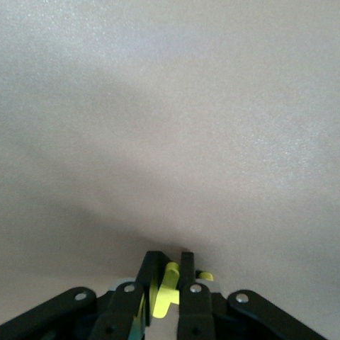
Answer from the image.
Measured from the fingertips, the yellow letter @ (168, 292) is 17mm away.
